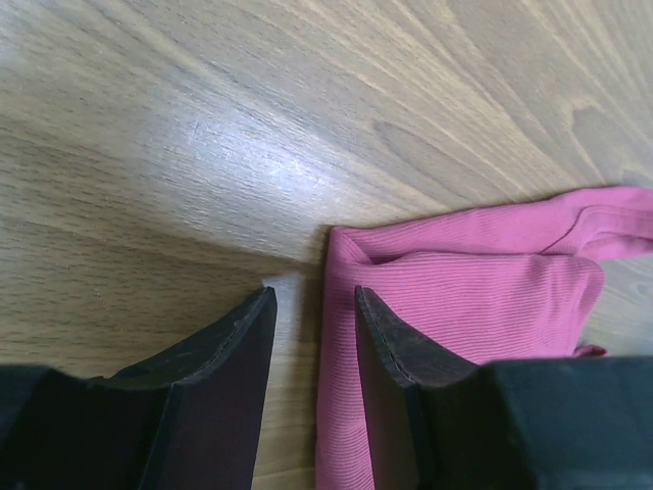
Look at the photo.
* **more remote of the spot at pixel (392,413) and the spot at pixel (405,270):** spot at pixel (405,270)
* **farther item, the spot at pixel (209,218) vs the spot at pixel (538,310):** spot at pixel (538,310)
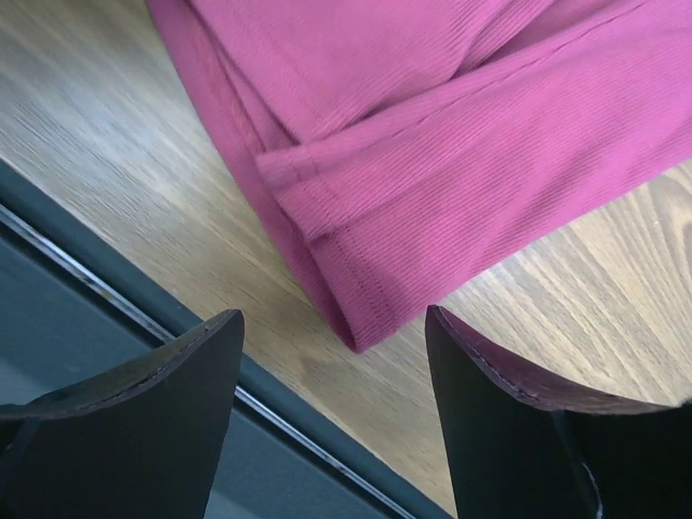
* **more remote of the spot at pixel (487,256) and the spot at pixel (158,217):** spot at pixel (487,256)
* **farther item, the spot at pixel (313,324) vs the spot at pixel (142,373):** spot at pixel (313,324)
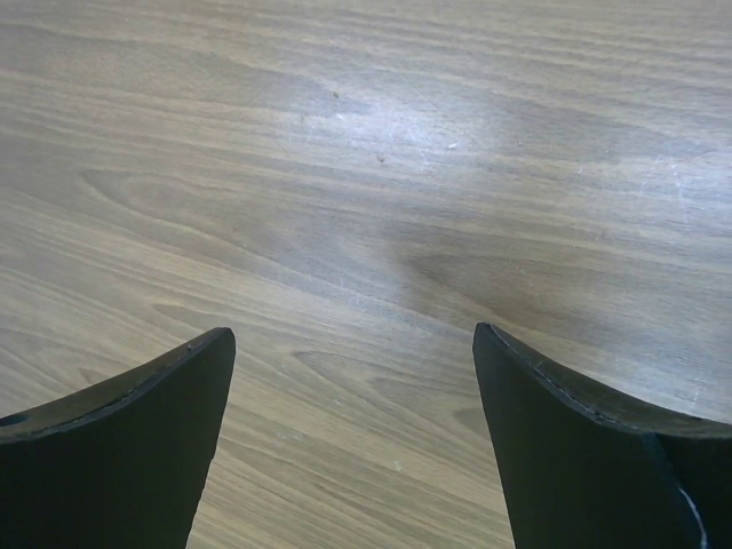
* **more remote of the spot at pixel (452,145) and the spot at pixel (233,351):** spot at pixel (452,145)
* **farther item, the spot at pixel (148,528) vs the spot at pixel (283,477):** spot at pixel (283,477)
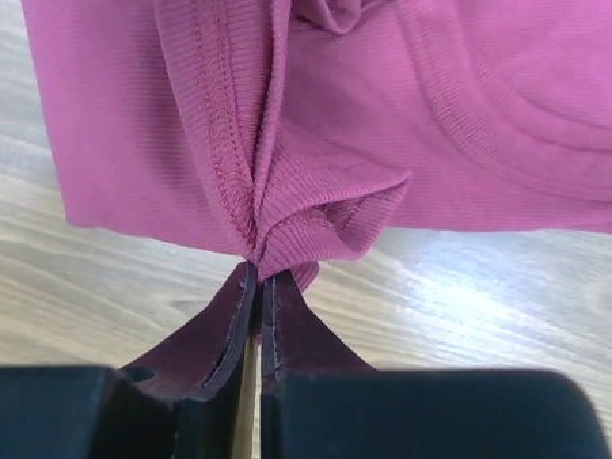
* **more remote of the spot at pixel (287,285) and the spot at pixel (506,355):** spot at pixel (506,355)
* **farther item, the spot at pixel (181,344) vs the spot at pixel (110,273):** spot at pixel (110,273)
